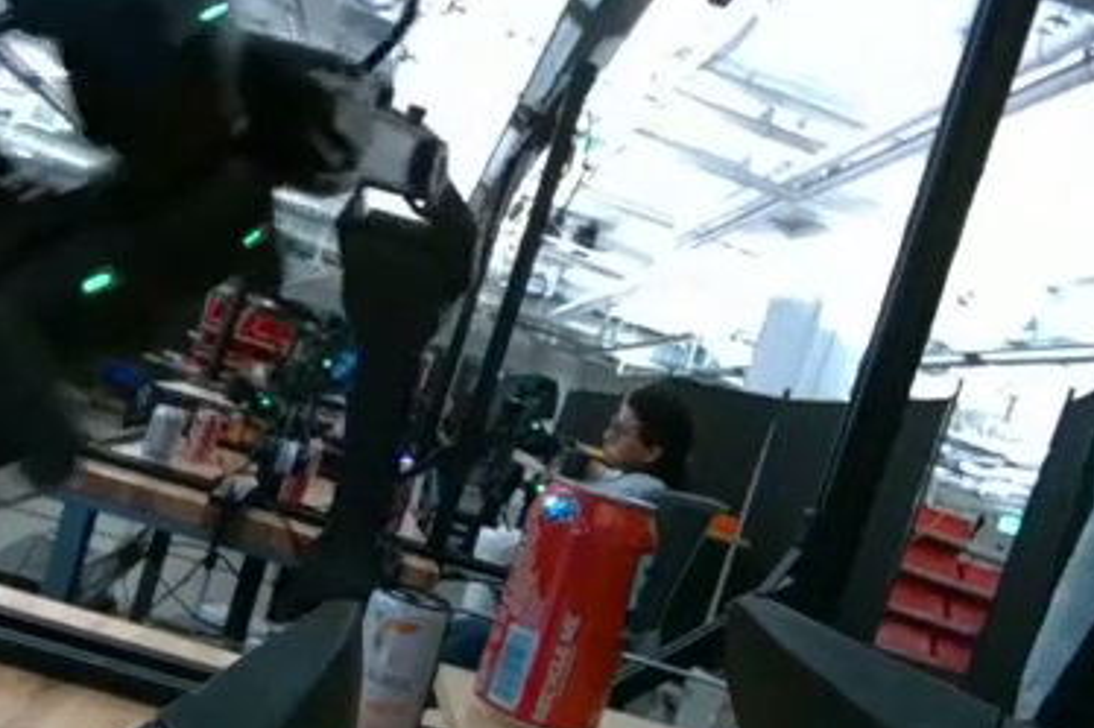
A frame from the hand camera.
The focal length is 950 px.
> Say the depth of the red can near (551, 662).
Close to 18 in.
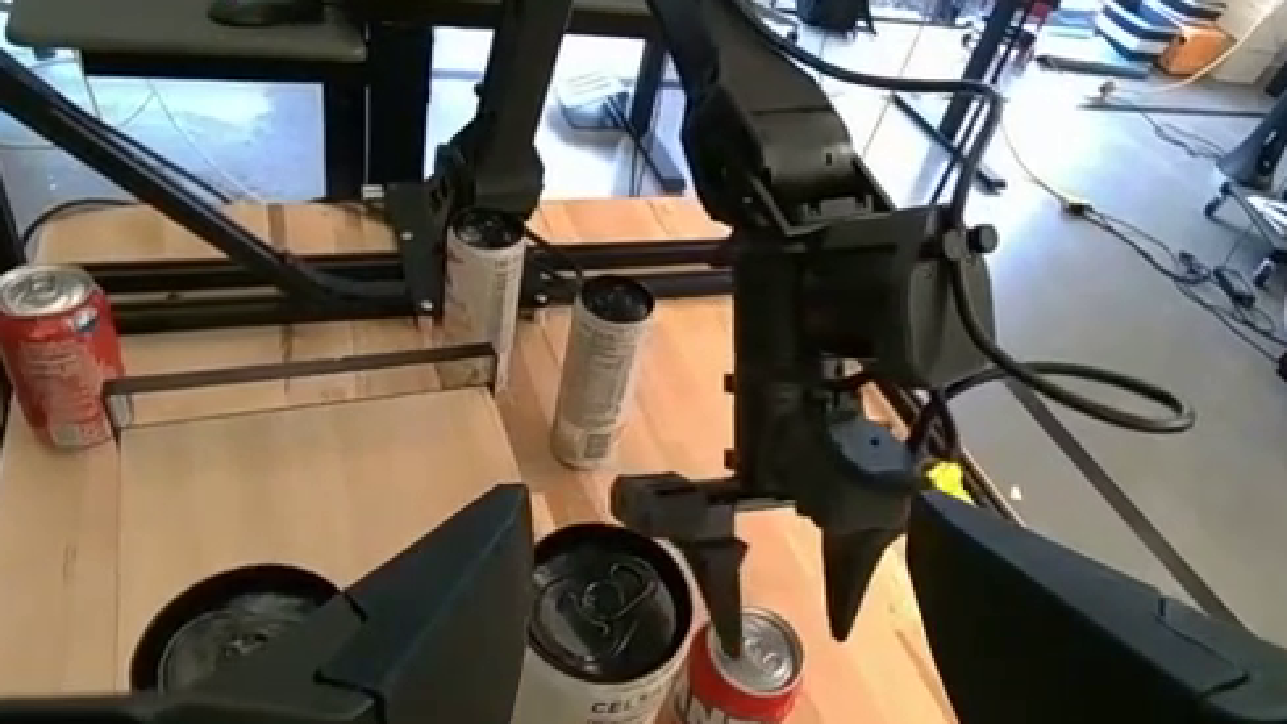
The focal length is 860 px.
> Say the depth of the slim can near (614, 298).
Close to 24 in.
